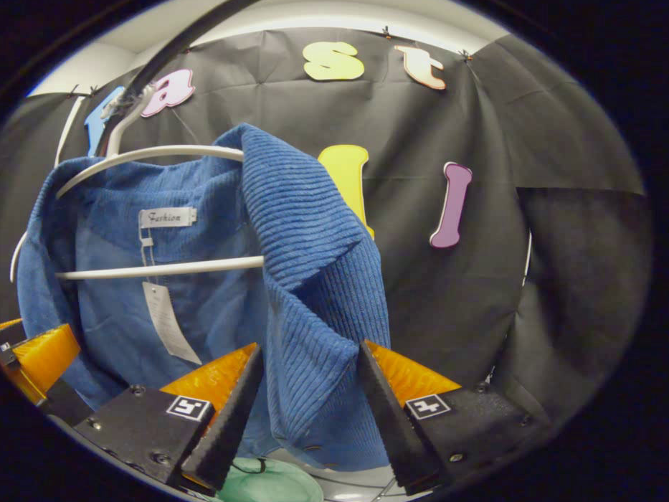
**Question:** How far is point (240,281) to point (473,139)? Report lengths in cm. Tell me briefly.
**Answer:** Point (240,281) and point (473,139) are 87.5 cm apart.

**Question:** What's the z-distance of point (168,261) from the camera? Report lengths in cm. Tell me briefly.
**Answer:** The photo places point (168,261) at a depth of 13.3 cm.

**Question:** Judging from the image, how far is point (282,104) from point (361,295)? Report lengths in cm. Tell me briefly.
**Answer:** The distance of point (282,104) from point (361,295) is about 62.3 cm.

